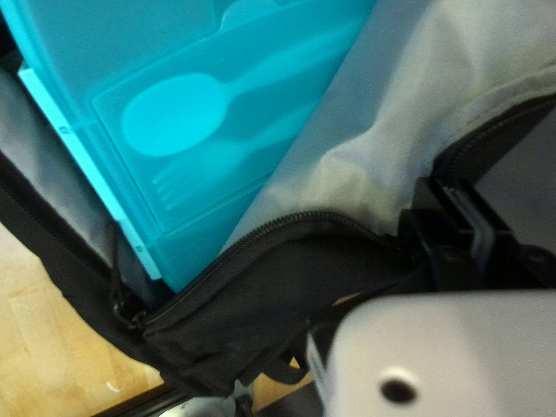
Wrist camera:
Q: closer one? the spot at (423, 337) / the spoon at (173, 115)
A: The spot at (423, 337)
Q: What's the z-distance of the spot at (360, 321) from the camera, in cm? A rough figure will do.
A: 9 cm
Q: Can you tell if the spot at (287, 69) is closer to the camera than the spot at (467, 188)?
A: No
Q: What's the distance to the spot at (545, 319) from the camera position, in cm? A rough figure will do.
A: 8 cm
